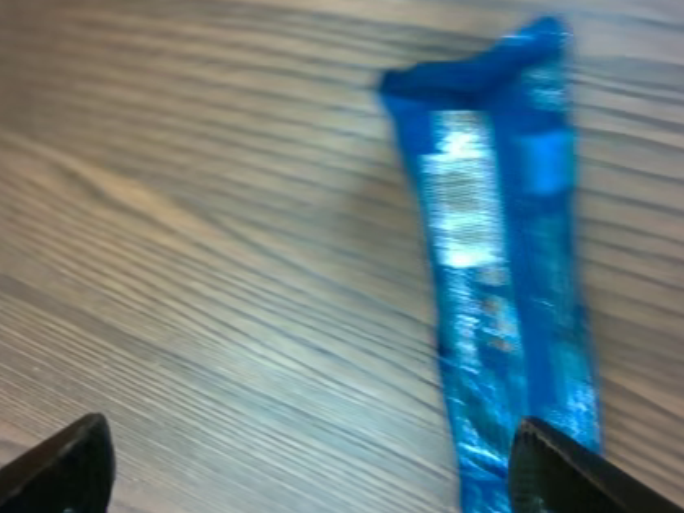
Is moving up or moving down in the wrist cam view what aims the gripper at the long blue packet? up
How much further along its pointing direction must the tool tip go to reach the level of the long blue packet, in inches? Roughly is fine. 4
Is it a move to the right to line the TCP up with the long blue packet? Yes
